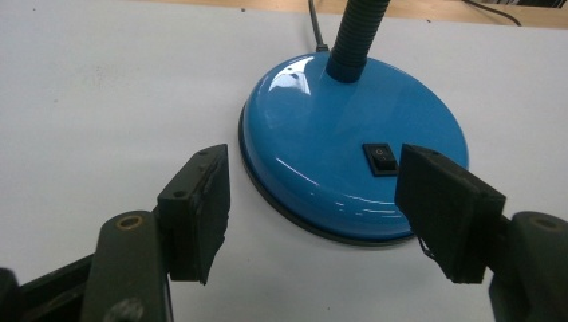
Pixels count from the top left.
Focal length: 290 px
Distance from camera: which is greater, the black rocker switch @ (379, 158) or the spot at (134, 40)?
The spot at (134, 40).
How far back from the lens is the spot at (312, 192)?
14.3 cm.
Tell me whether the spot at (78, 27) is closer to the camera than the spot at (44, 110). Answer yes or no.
No.
